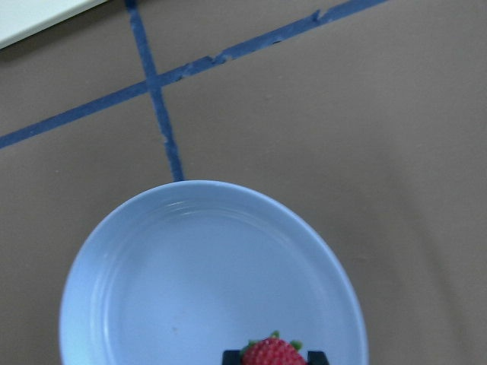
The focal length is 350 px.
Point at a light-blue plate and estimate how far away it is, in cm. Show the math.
Location: (198, 268)
Edge pixels: (70, 272), (344, 272)
Span in pixels = 344 − 70 = 274 px
True span ≈ 18.4 cm
Distance = focal length × true span / span in pixels = 350 × 18.4 / 274 = 23.5 cm
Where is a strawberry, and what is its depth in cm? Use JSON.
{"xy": [271, 350], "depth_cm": 14.4}
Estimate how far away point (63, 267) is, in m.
0.28
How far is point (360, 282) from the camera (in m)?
0.23
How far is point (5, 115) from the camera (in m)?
0.30
